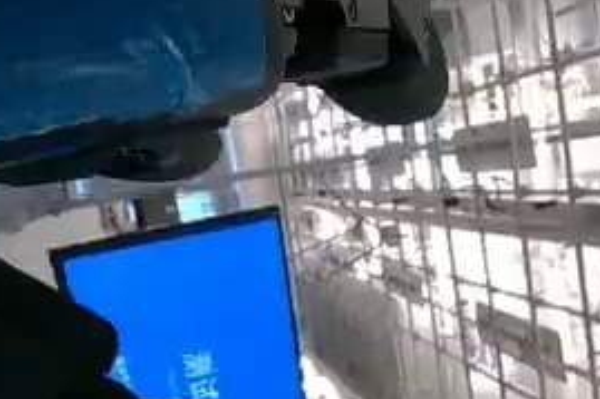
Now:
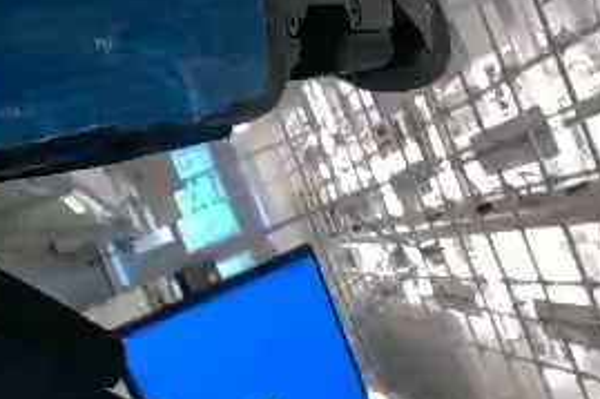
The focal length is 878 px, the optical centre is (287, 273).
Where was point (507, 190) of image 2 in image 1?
[477, 190]
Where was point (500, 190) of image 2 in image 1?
[470, 189]
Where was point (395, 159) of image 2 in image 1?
[376, 134]
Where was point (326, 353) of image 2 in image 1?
[271, 317]
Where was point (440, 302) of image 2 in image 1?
[386, 283]
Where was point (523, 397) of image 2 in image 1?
[444, 393]
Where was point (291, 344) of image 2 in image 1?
[237, 300]
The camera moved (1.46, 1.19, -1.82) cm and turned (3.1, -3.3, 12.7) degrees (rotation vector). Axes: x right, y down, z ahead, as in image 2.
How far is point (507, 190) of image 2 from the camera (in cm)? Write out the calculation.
Same point in image 1: (477, 190)
Lens distortion: small
Corrected for the turn = (477, 190) rotated by (-3.1, 3.3, -12.7) degrees = (511, 191)
Parallax in x = 511 - 507 = 4 px, too small to triangulate
Depth by eye: about 489.5 cm
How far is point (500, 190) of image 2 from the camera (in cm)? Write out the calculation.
Same point in image 1: (470, 189)
Lens distortion: small
Corrected for the turn = (470, 189) rotated by (-3.1, 3.3, -12.7) degrees = (504, 192)
Parallax in x = 504 - 500 = 4 px, too small to triangulate
Depth by eye: about 496.8 cm
